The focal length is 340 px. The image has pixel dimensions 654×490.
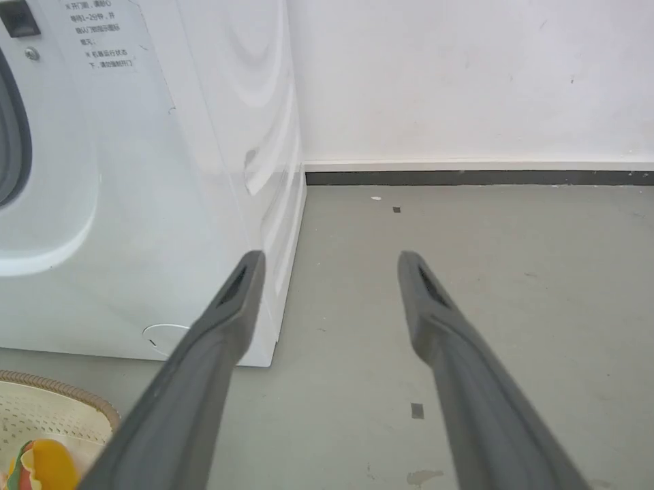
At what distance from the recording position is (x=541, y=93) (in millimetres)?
676

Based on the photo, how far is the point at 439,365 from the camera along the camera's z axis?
7.9cm

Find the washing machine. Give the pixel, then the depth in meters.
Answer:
(163, 205), 0.285 meters

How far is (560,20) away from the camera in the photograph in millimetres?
588

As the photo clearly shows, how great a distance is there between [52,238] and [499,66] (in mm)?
782

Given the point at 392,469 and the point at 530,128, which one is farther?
the point at 530,128

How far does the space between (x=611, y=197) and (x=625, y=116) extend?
18.4 centimetres

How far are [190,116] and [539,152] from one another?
795 mm

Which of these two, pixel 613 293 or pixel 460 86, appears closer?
pixel 613 293

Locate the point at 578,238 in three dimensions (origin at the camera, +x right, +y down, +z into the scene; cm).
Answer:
(52.4, -1.4, 69.2)

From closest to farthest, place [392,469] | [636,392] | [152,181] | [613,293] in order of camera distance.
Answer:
[152,181], [392,469], [636,392], [613,293]

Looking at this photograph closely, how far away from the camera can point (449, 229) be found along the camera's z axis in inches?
28.96

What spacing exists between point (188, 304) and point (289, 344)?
21.8 cm

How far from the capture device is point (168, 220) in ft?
0.98

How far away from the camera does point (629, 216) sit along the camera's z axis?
0.72 m

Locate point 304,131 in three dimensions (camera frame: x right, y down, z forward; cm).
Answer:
(-5.3, -26.6, 77.2)

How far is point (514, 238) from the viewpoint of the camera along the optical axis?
70.5 cm

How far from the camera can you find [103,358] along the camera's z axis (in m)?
0.55
